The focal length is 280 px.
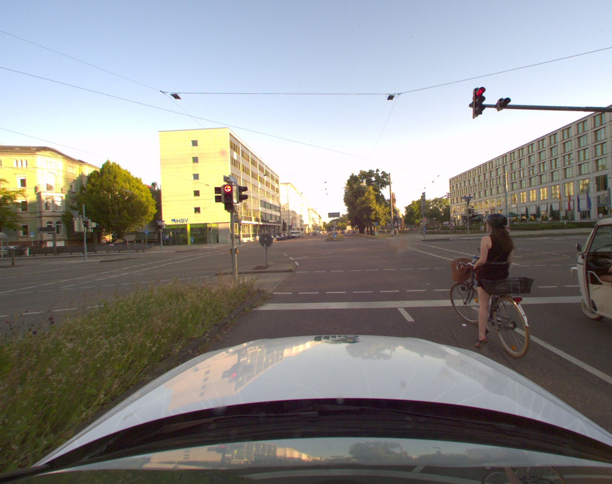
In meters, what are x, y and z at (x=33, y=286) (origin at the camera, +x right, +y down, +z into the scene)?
(-11.27, 1.82, 12.82)

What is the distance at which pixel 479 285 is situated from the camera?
11.3 ft

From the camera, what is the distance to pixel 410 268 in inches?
424

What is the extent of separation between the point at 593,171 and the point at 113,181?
91550mm

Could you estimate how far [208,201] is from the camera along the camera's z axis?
2227 inches

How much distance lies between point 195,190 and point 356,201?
34900 mm

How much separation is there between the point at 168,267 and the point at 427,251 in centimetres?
1563

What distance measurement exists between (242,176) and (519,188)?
76.3m

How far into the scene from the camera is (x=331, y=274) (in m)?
10.3

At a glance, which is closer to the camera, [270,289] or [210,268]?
[270,289]

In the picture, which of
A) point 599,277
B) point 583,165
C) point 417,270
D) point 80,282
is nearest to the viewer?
point 599,277

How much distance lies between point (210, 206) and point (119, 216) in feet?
47.7

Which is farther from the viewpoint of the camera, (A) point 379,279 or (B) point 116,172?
(B) point 116,172

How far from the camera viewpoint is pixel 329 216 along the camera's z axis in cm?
4725

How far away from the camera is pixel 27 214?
4955cm

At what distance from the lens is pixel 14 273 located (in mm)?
18472

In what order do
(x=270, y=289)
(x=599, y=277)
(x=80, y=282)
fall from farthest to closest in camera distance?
(x=80, y=282)
(x=270, y=289)
(x=599, y=277)

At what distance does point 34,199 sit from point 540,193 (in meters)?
106

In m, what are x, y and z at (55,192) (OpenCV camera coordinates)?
(-42.29, -8.49, 51.30)

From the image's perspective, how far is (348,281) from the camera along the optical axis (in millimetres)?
8645

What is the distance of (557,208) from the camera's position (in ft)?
197

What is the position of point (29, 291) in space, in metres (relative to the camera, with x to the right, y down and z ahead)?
(-10.20, 1.81, 11.46)

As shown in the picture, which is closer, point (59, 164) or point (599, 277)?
point (599, 277)
